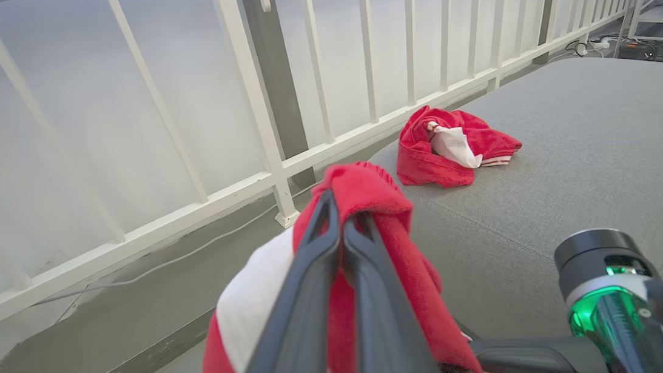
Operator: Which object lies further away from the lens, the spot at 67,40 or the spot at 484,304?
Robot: In this photo, of the spot at 67,40 and the spot at 484,304, the more distant one is the spot at 67,40.
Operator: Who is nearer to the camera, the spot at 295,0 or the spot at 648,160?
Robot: Of the spot at 295,0 and the spot at 648,160, nearest the camera position is the spot at 648,160.
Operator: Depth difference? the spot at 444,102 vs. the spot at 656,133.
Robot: Subtracting the depth of the spot at 656,133 from that of the spot at 444,102 gives 26.7 inches.
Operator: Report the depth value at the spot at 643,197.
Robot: The spot at 643,197 is at a depth of 16.3 inches.
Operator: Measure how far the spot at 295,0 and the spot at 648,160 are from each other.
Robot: The direct distance between the spot at 295,0 and the spot at 648,160 works out to 37.3 inches.
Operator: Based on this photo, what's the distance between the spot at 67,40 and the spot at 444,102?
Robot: Between the spot at 67,40 and the spot at 444,102, the distance is 47.9 inches.
